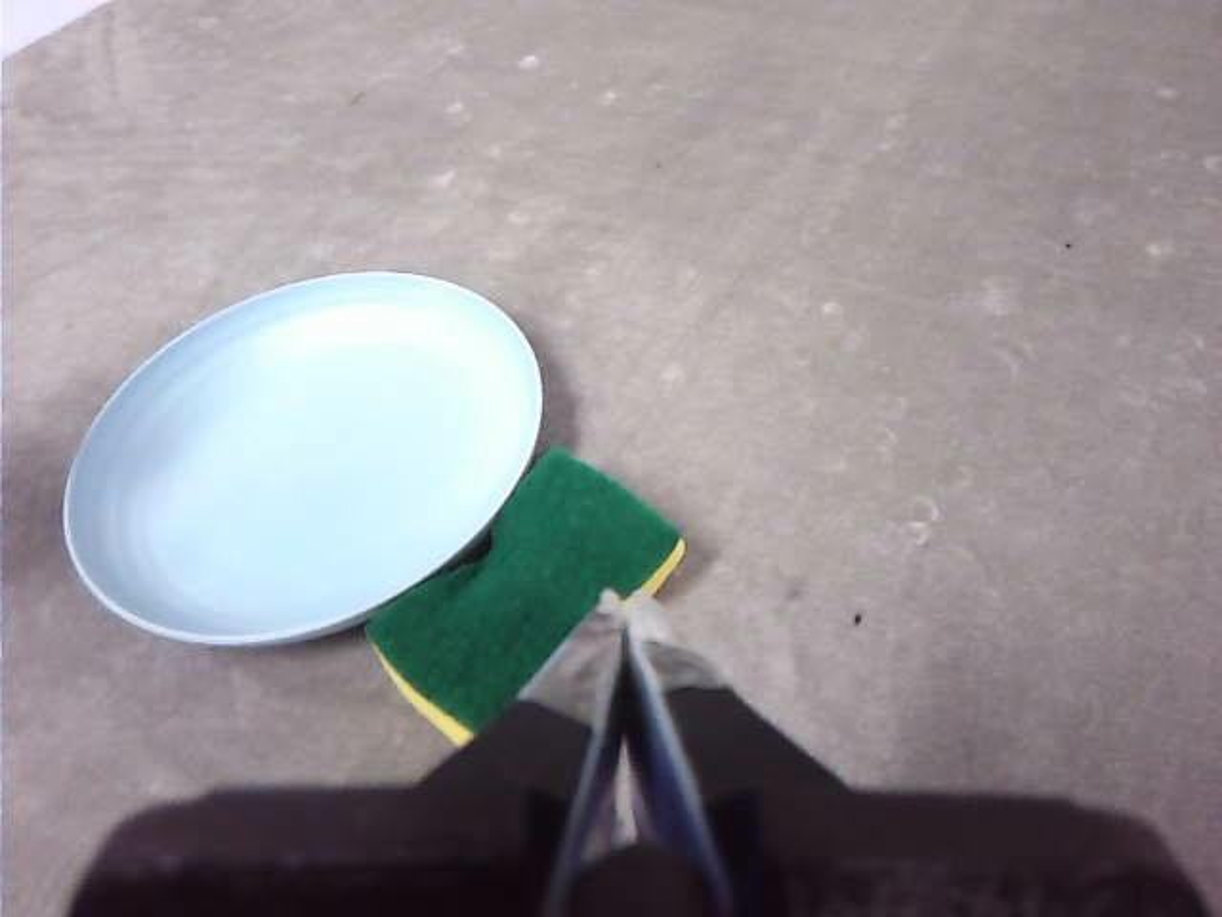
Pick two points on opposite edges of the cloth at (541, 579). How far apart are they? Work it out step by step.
Actual size: about 10.2 cm
Edges: (412, 702), (632, 493)
Apparent size = sqrt((632 - 412)^2 + (702 - 493)^2) = 303 px
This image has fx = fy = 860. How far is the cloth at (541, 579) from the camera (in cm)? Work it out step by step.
Depth = focal length * actual size / apparent size = 860 * 10.2 / 303 = 29.0 cm
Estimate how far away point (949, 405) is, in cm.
36.7
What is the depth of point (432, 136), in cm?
54.9
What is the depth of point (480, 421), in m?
0.381
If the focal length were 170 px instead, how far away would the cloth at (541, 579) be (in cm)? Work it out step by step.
Depth = focal length * actual size / apparent size = 170 * 10.2 / 303 = 5.7 cm
